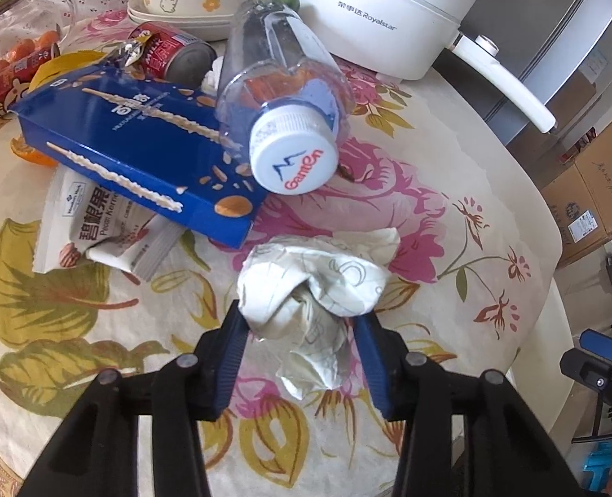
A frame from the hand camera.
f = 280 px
Operator: Pixel (230,349) is it farther from camera than pixel (391,285)? Reply YES or NO.
Robot: NO.
Operator: Find the distance between pixel (101,228) and the camera.
Robot: Its depth is about 11.0cm.
Operator: How far away does pixel (379,275) sit from the point where this was shot?
Robot: The depth is 10.3cm.
Operator: How far away from the viewer does pixel (284,108) sit?
Robot: I'd estimate 8.6cm.
